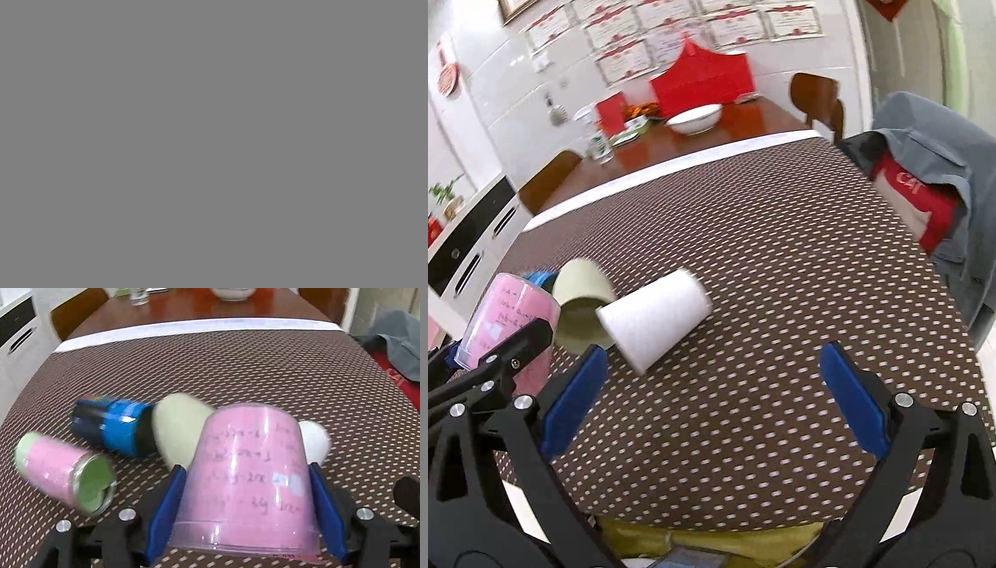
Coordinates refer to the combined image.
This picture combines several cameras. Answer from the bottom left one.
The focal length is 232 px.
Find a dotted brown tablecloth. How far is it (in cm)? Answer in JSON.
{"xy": [242, 368], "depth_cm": 41.7}
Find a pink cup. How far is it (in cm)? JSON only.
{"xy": [248, 477], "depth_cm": 8.4}
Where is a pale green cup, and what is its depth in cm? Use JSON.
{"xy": [182, 433], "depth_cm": 21.0}
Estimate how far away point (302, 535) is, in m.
0.077
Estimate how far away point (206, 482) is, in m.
0.088
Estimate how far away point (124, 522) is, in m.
0.066
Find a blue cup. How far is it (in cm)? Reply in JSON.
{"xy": [115, 425], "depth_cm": 22.7}
